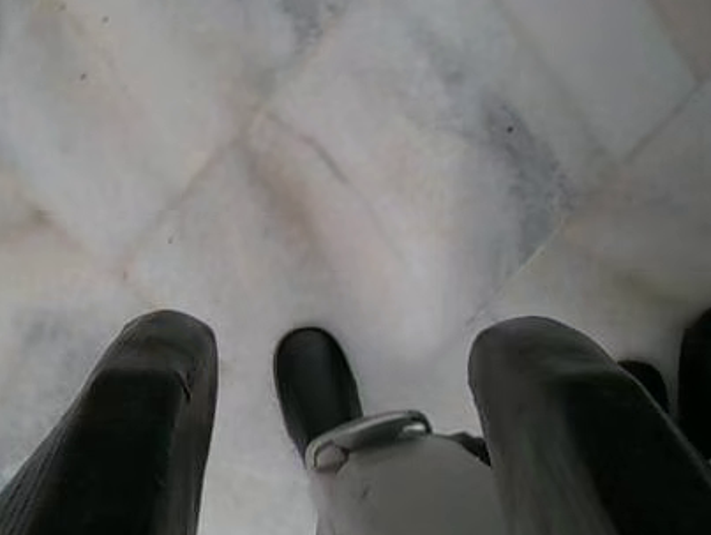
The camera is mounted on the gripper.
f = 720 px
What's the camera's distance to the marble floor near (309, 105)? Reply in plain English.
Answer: The estimated depth of the marble floor near (309, 105) from the camera is 65.4 cm.
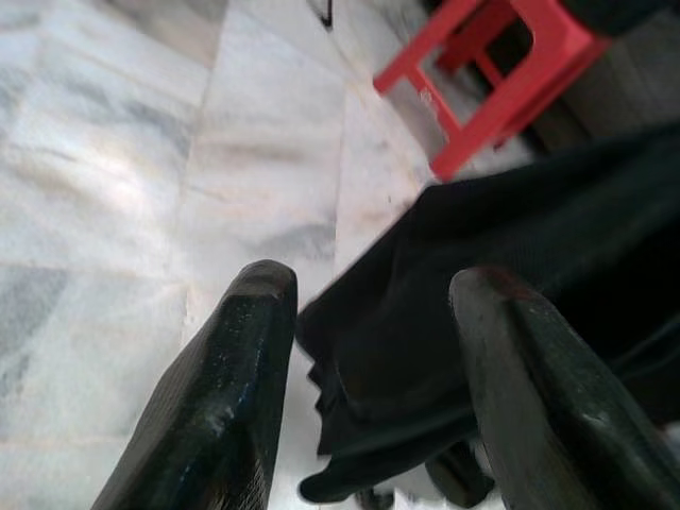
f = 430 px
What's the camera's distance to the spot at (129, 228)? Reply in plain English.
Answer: The estimated depth of the spot at (129, 228) from the camera is 72.6 cm.
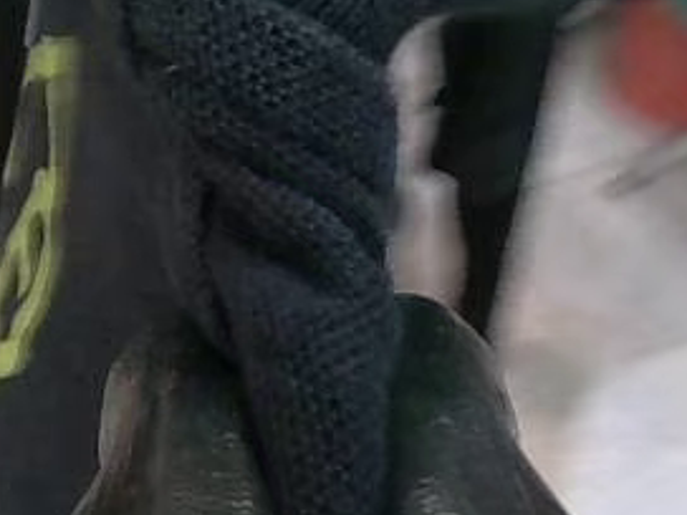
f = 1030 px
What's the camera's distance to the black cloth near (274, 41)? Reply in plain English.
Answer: The estimated depth of the black cloth near (274, 41) from the camera is 6.8 cm.
